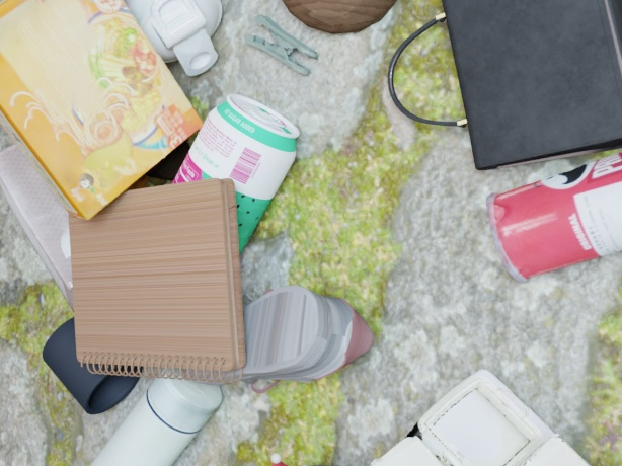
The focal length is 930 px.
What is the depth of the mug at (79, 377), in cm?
96.1
